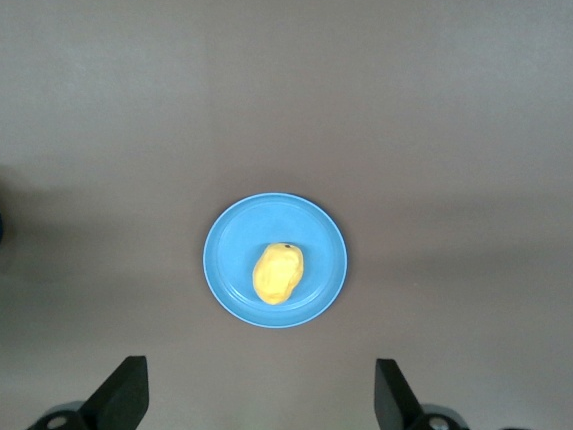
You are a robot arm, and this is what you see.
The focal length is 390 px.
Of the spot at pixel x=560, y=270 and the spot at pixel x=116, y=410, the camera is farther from the spot at pixel x=560, y=270.
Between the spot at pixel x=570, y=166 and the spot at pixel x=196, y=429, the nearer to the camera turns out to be the spot at pixel x=570, y=166.
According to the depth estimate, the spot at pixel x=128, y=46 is 492 mm from the camera.
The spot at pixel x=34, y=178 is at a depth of 536 mm.
